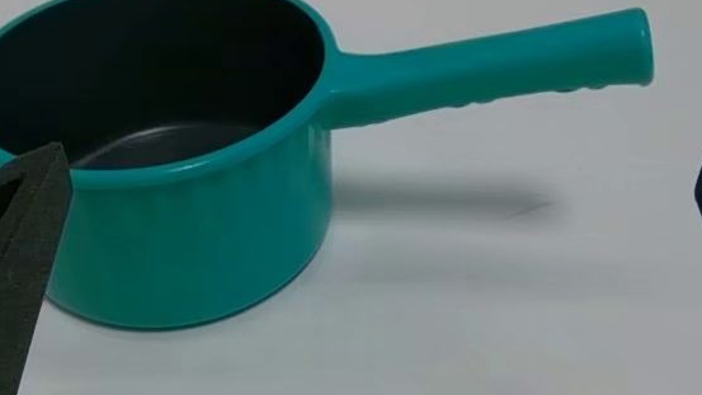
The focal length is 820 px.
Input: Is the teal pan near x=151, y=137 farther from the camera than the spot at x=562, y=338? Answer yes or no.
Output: yes
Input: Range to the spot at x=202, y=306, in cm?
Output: approximately 24.8 cm
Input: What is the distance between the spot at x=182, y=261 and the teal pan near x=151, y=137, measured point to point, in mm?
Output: approximately 100 mm
